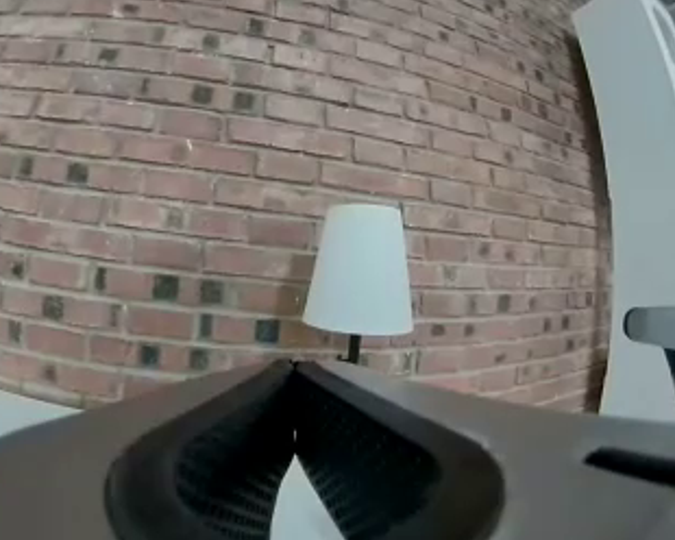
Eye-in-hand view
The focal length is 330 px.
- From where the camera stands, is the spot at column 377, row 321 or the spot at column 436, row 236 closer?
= spot at column 377, row 321
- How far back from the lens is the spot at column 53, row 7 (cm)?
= 36.4
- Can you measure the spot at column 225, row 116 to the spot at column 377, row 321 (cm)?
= 42.2
